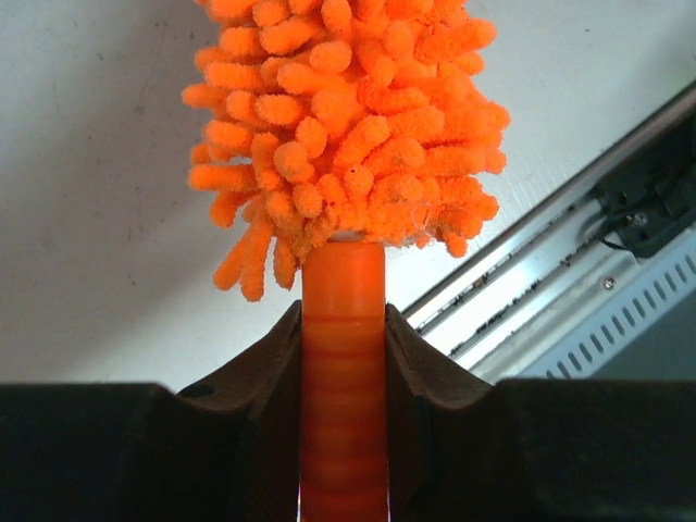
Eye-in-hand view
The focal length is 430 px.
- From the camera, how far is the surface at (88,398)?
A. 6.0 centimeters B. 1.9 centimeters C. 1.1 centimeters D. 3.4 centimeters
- D.
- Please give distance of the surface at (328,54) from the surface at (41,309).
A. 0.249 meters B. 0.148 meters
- A.
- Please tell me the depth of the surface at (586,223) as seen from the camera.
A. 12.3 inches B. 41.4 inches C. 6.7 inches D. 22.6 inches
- A.
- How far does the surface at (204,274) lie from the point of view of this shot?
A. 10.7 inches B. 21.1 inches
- A.
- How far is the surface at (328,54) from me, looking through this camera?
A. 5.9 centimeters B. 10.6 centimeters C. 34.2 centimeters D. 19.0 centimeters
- B.
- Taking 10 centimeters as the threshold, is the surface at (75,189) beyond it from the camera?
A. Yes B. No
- A.
